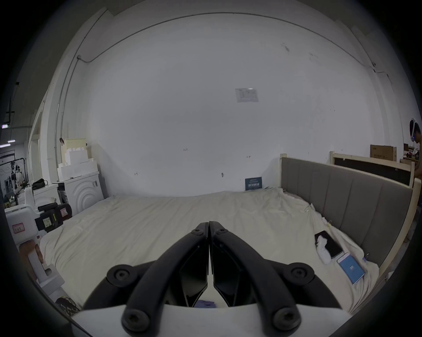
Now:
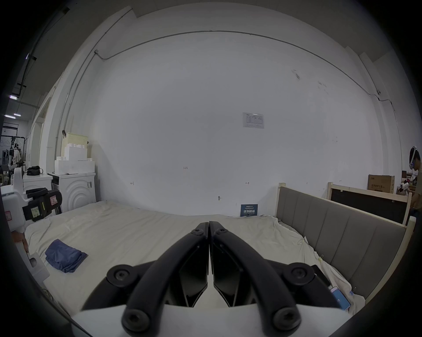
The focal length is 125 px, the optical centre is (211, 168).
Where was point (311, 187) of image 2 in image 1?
[313, 156]
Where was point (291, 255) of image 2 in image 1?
[299, 222]
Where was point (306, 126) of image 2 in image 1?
[301, 96]
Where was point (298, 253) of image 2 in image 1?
[305, 220]
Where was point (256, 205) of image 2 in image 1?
[260, 178]
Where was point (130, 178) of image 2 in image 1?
[133, 169]
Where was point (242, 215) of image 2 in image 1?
[247, 189]
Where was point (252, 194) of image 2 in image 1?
[254, 167]
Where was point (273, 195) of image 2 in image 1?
[275, 166]
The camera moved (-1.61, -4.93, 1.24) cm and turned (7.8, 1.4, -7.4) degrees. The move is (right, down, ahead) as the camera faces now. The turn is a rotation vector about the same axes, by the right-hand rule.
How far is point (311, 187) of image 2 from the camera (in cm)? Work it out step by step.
Match in image 1: (313, 156)
Lens distortion: too large to triangulate
Depth by eye ≈ 113.7 cm
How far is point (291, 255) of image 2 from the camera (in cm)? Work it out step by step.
Match in image 1: (299, 222)
Lens distortion: too large to triangulate
Depth by eye ≈ 46.7 cm
